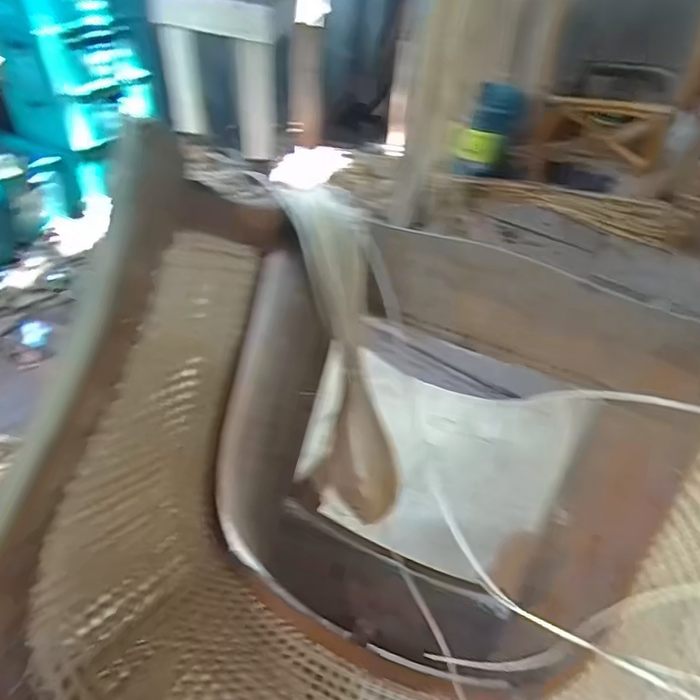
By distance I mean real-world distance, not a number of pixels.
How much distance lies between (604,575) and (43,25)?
212.1 cm

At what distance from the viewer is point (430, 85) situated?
4.727ft

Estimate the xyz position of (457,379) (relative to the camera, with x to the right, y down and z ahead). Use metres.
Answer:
(0.260, 0.072, 1.311)

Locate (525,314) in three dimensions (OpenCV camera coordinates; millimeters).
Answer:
(204, -41, 632)

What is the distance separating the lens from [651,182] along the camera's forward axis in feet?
6.609

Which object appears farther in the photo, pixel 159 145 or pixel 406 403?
pixel 406 403

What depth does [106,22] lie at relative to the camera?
1864mm

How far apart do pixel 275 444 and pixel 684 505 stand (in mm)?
490

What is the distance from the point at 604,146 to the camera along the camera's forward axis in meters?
2.076

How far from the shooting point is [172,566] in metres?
0.628

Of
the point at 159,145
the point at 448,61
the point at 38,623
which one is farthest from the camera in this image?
the point at 448,61

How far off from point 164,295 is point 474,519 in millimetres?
836

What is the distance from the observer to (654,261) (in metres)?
1.671

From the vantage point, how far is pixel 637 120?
197.1 cm

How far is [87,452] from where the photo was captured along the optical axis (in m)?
0.464

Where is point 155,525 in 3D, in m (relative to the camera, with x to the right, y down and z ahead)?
(-0.211, 0.191, 0.593)

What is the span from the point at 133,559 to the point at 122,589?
30 millimetres

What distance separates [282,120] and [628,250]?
1605 millimetres

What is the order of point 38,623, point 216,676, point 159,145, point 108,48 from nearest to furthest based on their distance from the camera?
point 159,145, point 38,623, point 216,676, point 108,48

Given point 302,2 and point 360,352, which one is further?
point 302,2

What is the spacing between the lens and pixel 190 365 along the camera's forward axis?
54.9 cm

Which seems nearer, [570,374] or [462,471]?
[570,374]

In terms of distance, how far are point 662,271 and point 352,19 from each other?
185.2cm
